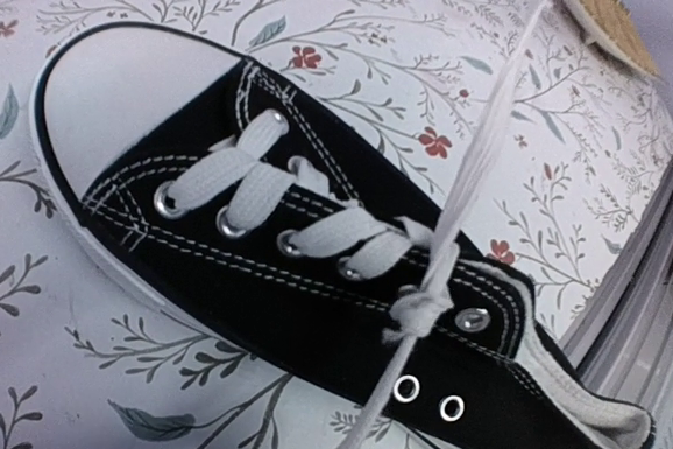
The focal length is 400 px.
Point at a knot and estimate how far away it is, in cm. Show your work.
Pixel: (417, 311)
Edges: (414, 292), (420, 337)
Apparent size = √((420 − 414)² + (337 − 292)²) = 45 px
True size ≈ 1.1 cm
Depth = focal length × true size ÷ apparent size = 400 × 1.1 ÷ 45 = 9.8 cm
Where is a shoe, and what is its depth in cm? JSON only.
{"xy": [238, 209], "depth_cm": 9.4}
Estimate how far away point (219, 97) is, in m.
0.105
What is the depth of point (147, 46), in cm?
9.9
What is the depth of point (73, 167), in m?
0.089
